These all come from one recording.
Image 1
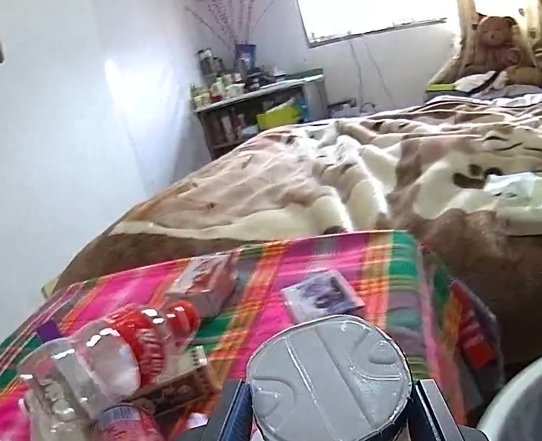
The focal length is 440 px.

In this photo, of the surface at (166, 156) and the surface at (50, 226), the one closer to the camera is the surface at (50, 226).
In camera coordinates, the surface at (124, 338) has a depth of 0.3 m.
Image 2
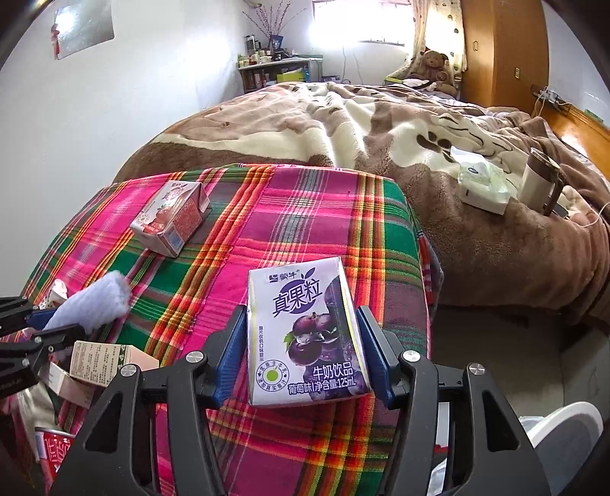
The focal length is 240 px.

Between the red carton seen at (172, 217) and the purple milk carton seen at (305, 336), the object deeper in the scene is the red carton.
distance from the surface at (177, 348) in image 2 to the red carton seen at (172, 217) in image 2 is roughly 0.1 m
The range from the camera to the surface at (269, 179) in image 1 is 1.1 m.
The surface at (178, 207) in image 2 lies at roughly 0.2 m from the camera.
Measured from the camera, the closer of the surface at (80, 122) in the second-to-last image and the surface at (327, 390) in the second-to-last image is the surface at (327, 390) in the second-to-last image.
